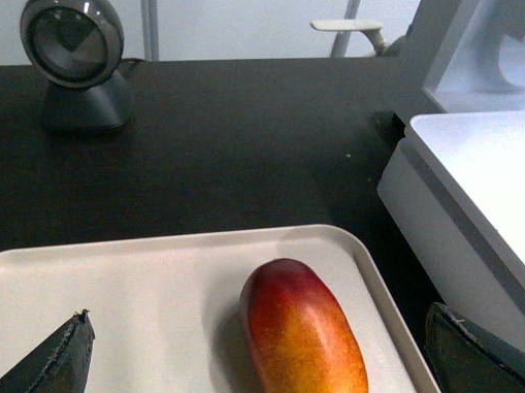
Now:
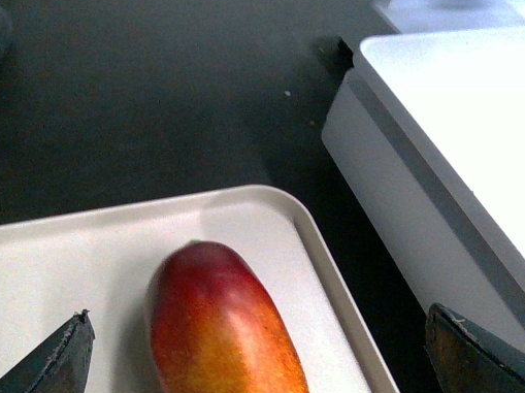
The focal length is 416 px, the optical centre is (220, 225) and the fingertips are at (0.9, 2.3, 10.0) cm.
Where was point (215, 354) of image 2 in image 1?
[298, 330]
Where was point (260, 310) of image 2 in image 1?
[330, 306]
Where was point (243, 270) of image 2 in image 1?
[317, 279]
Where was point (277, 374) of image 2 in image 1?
[343, 350]
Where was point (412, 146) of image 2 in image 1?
[453, 201]
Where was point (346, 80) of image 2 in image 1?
[398, 147]
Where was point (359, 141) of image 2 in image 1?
[409, 194]
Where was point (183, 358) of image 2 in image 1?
[273, 333]
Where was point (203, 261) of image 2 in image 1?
[287, 269]
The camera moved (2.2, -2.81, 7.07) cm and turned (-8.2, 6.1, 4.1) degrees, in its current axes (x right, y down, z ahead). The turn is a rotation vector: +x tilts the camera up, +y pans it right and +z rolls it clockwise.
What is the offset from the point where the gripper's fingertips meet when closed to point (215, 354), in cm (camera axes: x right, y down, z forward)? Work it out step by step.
Match in image 1: (298, 330)
Lens distortion: small
Without the rotation = (298, 330) rotated by (8.2, -6.1, -4.1) degrees = (256, 263)
Parallax in y = 263 − 354 = -91 px
Pixels from centre = 263 − 225 = 38 px
Depth = (focal length × move down − pixels from centre × move ahead) / parallax = (416 × (-2.81) − 38 × 7.07) / (-91) = (-1168.96 − 268.66) / (-91) = -1437.62 / (-91) = 15.8 cm
Right of the camera = (x − centre x) × depth / focal length = (215 − 220) × 15.8 / 416 = -0.2 cm
Down from the camera = (y − centre y) × depth / focal length = (354 − 225) × 15.8 / 416 = 4.9 cm
From the fingertips = (right, down, depth) − fingertips = (-0.2, 4.9, 15.8) − (0.9, 2.3, 10.0) = (-1.1, 2.6, 5.8) cm
Between the fingers? no
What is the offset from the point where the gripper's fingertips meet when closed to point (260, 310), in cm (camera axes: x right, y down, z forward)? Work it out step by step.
Match in image 1: (330, 306)
Lens distortion: small
Without the rotation = (330, 306) rotated by (8.2, -6.1, -4.1) degrees = (286, 238)
Parallax in y = 238 − 310 = -72 px
Pixels from centre = 238 − 225 = 13 px
Depth = (focal length × move down − pixels from centre × move ahead) / parallax = (416 × (-2.81) − 13 × 7.07) / (-72) = (-1168.96 − 91.91) / (-72) = -1260.87 / (-72) = 17.5 cm
Right of the camera = (x − centre x) × depth / focal length = (260 − 220) × 17.5 / 416 = 1.7 cm
Down from the camera = (y − centre y) × depth / focal length = (310 − 225) × 17.5 / 416 = 3.6 cm
From the fingertips = (right, down, depth) − fingertips = (1.7, 3.6, 17.5) − (0.9, 2.3, 10.0) = (0.8, 1.3, 7.5) cm
Between the fingers? no
